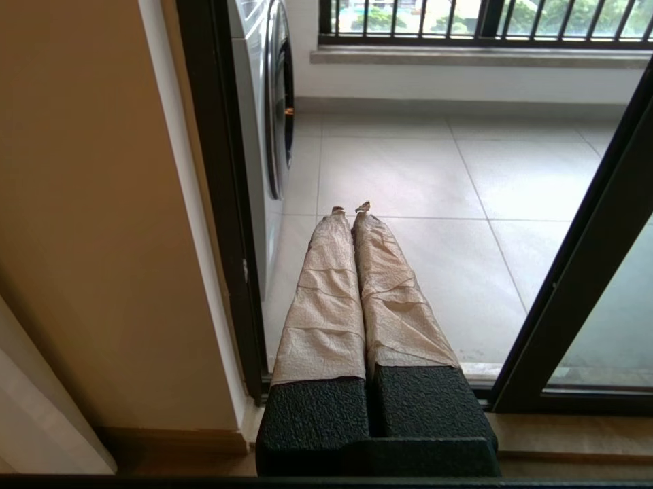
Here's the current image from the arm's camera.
what's the real distance the door sill located at [579, 437] to pixel [162, 420]
Give it in cm. Format: JSON
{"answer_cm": 85.5}
Tell me the distance from the viewpoint to the door sill located at [579, 437]. Give it in cm. Format: JSON
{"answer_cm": 93.6}
Which is nearest the camera out of pixel [162, 420] and pixel [200, 54]? Format: JSON
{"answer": "pixel [200, 54]"}
Compute the depth of pixel [73, 205] in camera coordinates. Give it in cm. Format: JSON
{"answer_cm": 49.0}
please estimate depth for pixel [348, 120]
Give it in cm. Format: JSON
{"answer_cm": 209.2}
Work out which of pixel [562, 400] and pixel [247, 322] is closer to the camera. Format: JSON
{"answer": "pixel [247, 322]"}
Would pixel [423, 249] be more than 98 centimetres from the camera in this shot? Format: JSON
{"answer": true}
